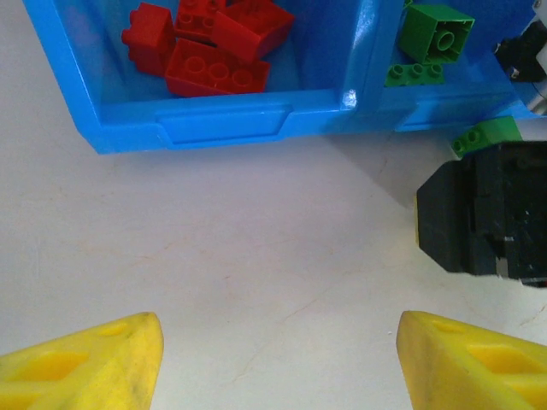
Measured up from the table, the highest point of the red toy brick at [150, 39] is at 35 millimeters.
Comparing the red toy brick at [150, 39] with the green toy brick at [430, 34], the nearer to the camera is the red toy brick.
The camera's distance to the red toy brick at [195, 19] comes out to 233 millimeters.
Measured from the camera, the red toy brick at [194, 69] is 222 millimeters away.
